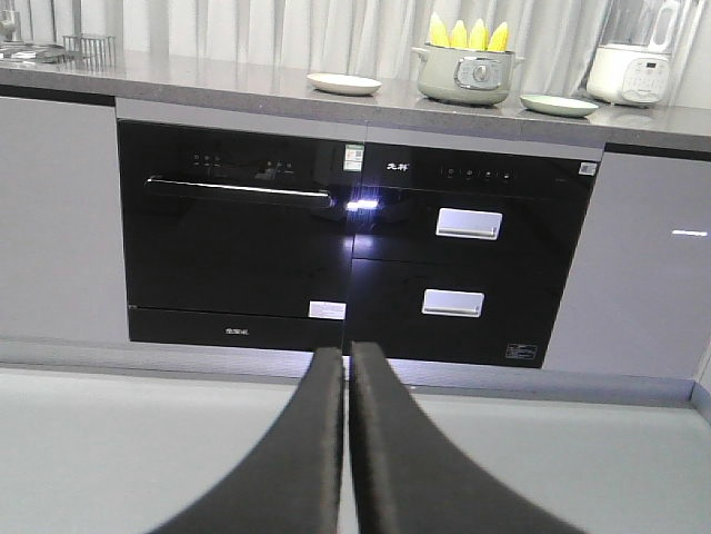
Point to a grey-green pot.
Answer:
(467, 75)

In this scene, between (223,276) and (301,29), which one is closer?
(223,276)

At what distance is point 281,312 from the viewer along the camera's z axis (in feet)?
4.95

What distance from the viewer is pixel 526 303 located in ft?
5.00

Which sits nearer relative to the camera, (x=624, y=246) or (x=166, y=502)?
(x=166, y=502)

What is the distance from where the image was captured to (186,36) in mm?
1819

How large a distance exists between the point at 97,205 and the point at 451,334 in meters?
0.99

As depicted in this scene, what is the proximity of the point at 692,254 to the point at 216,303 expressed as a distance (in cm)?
127.2

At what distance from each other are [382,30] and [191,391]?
4.175 feet

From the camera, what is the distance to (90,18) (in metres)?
1.78

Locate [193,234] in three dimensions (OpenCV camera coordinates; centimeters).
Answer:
(-37.9, -2.8, 139.9)

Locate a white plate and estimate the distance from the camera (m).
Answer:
[343, 81], 1.499 m

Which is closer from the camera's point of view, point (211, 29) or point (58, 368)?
point (58, 368)

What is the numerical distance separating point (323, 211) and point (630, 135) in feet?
2.49

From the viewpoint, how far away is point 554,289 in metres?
1.51

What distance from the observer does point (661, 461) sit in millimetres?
1455

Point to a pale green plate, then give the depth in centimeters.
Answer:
(560,106), 136.9 centimeters

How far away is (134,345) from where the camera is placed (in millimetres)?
1535

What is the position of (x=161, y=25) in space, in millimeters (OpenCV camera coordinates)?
(-595, -720, 1816)

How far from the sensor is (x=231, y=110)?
1287 millimetres
